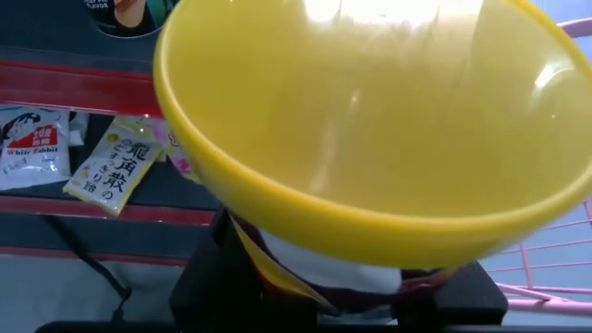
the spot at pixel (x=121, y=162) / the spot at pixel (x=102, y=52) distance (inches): 17.0
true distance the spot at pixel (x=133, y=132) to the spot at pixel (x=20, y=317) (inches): 30.0
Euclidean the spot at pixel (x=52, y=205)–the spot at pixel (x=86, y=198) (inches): 3.5
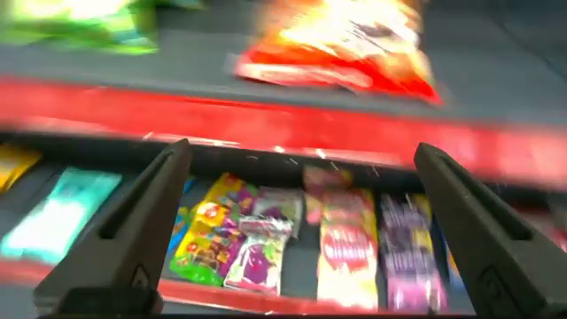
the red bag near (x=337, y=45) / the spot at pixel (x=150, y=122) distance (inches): 6.9
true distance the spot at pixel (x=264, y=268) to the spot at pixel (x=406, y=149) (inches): 15.2
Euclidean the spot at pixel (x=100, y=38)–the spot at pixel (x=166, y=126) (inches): 5.3
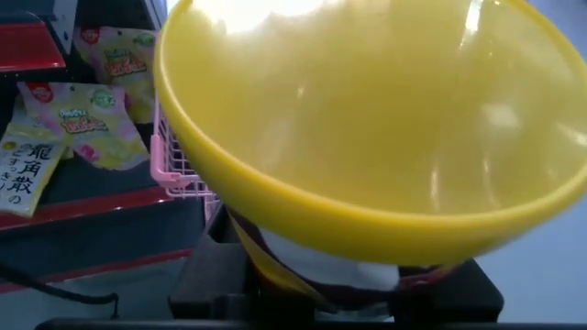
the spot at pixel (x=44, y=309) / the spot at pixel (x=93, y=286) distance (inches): 5.3
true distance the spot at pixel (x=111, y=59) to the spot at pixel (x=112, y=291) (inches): 29.4
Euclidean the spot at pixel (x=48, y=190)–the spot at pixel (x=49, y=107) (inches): 7.8
